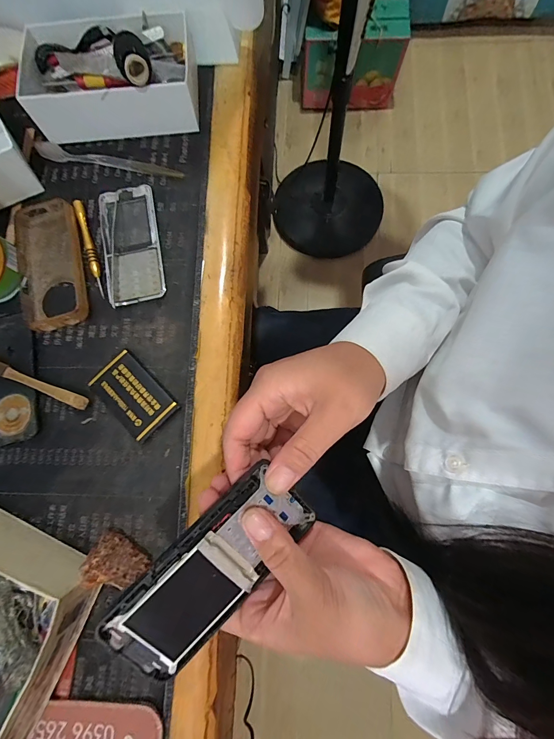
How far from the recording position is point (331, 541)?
0.734 ft

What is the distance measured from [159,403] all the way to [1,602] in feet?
0.601

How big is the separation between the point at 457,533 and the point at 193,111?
1.479 ft

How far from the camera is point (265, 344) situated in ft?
1.952

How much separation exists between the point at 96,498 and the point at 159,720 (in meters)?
0.174

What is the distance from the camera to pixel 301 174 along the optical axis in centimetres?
119.9

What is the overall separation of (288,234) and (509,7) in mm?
1141

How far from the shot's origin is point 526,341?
0.664 feet

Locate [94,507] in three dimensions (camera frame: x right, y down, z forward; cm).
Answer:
(-16.3, 12.3, 29.8)

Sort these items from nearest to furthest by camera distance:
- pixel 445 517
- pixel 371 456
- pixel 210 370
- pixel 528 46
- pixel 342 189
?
pixel 445 517 → pixel 210 370 → pixel 371 456 → pixel 342 189 → pixel 528 46

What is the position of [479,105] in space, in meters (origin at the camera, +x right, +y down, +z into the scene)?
(0.742, -0.964, 1.224)

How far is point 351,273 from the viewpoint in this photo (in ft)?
3.707

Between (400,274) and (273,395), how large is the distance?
150mm

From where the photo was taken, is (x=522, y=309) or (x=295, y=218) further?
(x=295, y=218)

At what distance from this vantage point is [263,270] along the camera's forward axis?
116.3 centimetres

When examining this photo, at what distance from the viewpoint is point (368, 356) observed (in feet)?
0.714

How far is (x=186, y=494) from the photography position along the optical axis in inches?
11.56

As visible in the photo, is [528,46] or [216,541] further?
[528,46]

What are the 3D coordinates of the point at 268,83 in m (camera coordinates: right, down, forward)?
(-0.031, -1.039, 1.215)

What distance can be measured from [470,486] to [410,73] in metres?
1.564

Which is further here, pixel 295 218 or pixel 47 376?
pixel 295 218

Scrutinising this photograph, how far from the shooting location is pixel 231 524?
20.0cm

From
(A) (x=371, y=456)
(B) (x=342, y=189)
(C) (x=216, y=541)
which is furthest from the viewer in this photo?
(B) (x=342, y=189)
